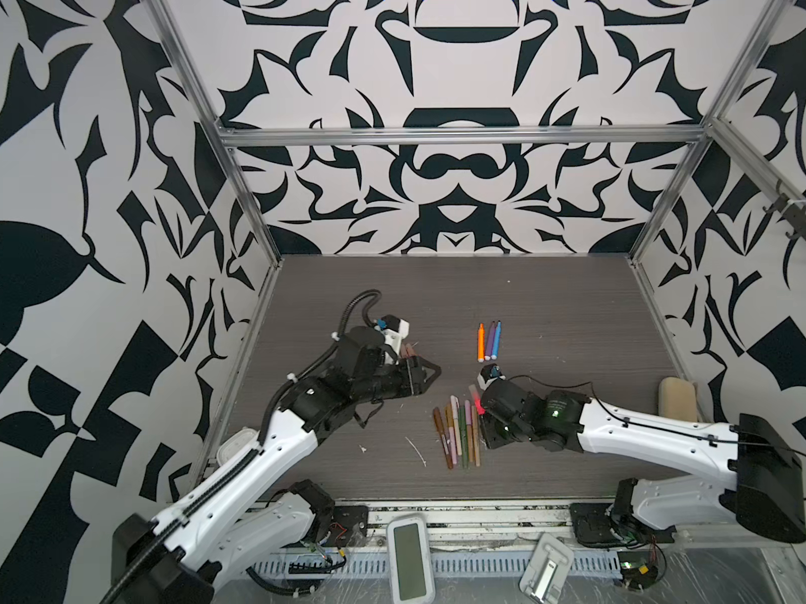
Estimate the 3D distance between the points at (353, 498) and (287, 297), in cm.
62.6
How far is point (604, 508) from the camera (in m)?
0.768
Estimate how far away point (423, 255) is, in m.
1.251
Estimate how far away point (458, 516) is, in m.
0.775
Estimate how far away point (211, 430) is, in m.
0.925
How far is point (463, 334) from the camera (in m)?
1.045
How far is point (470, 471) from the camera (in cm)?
82.3
